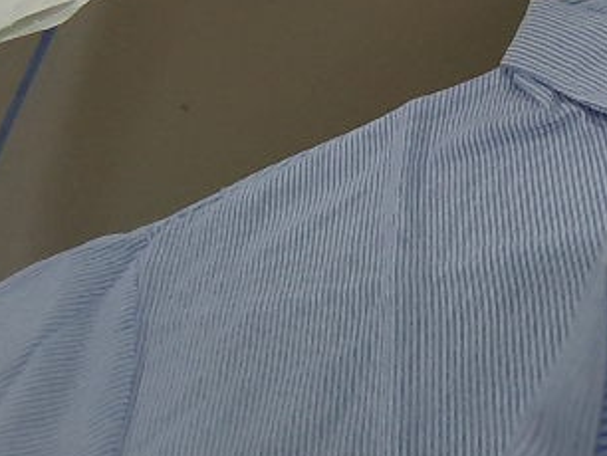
From where the picture was taken, the pinched fabric near (606, 429) is about 197 millimetres away.
From where the picture was taken, the spot at pixel (163, 415) is about 354 millimetres away.
From where the picture was taken, the spot at pixel (455, 56) is about 414 millimetres away.
From where the picture was taken, the spot at pixel (592, 189) is about 333 millimetres away.
